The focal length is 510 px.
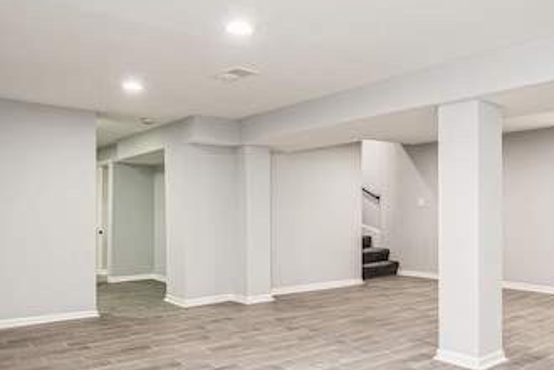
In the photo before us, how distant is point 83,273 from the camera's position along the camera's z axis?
6.72 meters

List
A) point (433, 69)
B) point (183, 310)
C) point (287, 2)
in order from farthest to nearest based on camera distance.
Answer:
point (183, 310)
point (433, 69)
point (287, 2)

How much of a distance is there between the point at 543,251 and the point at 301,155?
13.2ft

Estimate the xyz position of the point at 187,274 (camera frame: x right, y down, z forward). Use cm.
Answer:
(-119, 123, 734)

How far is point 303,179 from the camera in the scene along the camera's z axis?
8325mm

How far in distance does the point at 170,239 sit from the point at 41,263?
5.69 ft

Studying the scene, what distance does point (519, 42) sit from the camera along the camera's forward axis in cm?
359

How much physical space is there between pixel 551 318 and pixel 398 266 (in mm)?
4132

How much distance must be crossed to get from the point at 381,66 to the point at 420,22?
42.4 inches

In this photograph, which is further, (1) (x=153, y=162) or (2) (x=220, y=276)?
(1) (x=153, y=162)

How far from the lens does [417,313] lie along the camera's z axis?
618 centimetres

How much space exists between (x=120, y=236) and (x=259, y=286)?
374 cm

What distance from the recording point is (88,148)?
22.2 ft

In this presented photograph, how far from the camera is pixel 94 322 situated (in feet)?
21.1

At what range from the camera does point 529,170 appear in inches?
295

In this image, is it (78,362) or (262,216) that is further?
(262,216)

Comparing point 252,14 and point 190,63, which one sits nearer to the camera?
point 252,14

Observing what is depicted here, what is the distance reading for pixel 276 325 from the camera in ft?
19.3

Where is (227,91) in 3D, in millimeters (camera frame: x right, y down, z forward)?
(-492, -982, 5515)

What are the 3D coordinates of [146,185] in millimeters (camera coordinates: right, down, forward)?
(-2464, 9, 10478)

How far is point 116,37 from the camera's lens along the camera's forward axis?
12.7 feet

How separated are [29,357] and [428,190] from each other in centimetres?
662

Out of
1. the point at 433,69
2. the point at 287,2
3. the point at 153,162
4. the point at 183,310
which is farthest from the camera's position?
the point at 153,162
